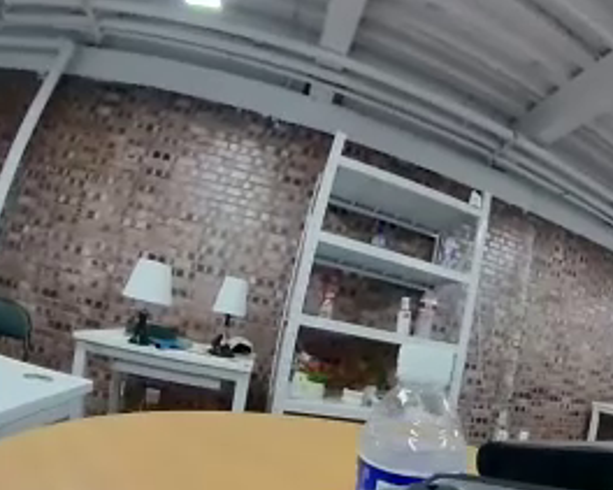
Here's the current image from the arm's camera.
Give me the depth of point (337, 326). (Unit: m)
1.697 m, roughly.
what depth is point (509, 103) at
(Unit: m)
I'd estimate 2.406 m.
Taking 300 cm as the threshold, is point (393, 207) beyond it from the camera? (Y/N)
N.
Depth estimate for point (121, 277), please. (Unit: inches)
I'd say 90.6 in.
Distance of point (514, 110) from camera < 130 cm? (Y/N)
N.
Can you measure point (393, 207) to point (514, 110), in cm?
Straight line: 135.1 cm.
